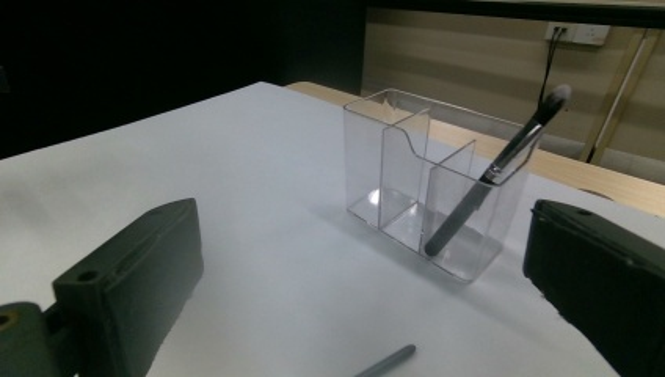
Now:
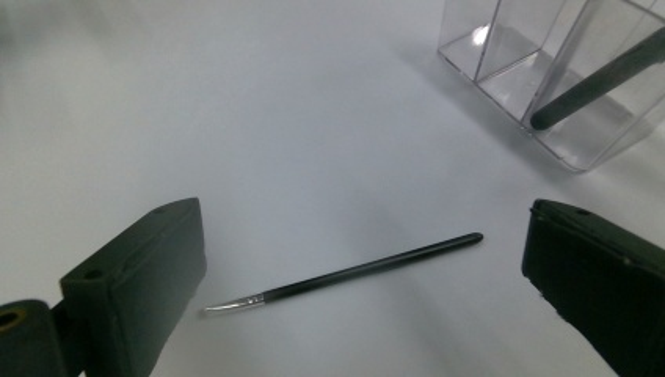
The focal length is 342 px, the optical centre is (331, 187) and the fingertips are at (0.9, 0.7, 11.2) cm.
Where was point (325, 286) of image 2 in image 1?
out of view
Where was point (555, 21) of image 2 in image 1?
[420, 182]
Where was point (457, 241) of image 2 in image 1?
[398, 354]
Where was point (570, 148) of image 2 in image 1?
[456, 266]
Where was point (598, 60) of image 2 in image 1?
[451, 204]
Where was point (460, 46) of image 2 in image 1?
[362, 204]
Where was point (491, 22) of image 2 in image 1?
[379, 186]
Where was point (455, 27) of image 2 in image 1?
[356, 192]
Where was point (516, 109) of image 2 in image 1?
[413, 243]
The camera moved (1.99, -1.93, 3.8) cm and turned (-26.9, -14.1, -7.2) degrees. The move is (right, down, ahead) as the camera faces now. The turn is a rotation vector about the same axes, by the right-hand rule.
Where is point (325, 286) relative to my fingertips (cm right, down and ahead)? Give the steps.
Same point in image 1: out of view, so can't triangulate
Depth by eye ≈ 17.3 cm
Right of the camera = (x - centre x) × depth / focal length = (325 - 331) × 17.3 / 342 = -0.3 cm
Down from the camera = (y - centre y) × depth / focal length = (286 - 187) × 17.3 / 342 = 5.0 cm
From the fingertips = (right, down, depth) - fingertips = (-0.3, 5.0, 17.3) - (0.9, 0.7, 11.2) = (-1.2, 4.3, 6.1) cm
Is that point where the fingertips would close? no
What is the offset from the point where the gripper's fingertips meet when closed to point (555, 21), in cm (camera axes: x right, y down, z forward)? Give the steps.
Same point in image 1: (420, 182)
Lens distortion: small
Without the rotation = (420, 182) rotated by (26.9, 14.1, 7.2) degrees = (550, 17)
Shift in x = 550 - 555 = -5 px, too small to triangulate
Depth by eye ≈ 15.0 cm
Right of the camera = (x - centre x) × depth / focal length = (555 - 331) × 15.0 / 342 = 9.8 cm
Down from the camera = (y - centre y) × depth / focal length = (21 - 187) × 15.0 / 342 = -7.3 cm
From the fingertips = (right, down, depth) - fingertips = (9.8, -7.3, 15.0) - (0.9, 0.7, 11.2) = (8.9, -8.0, 3.8) cm
Is that point where the fingertips would close? no
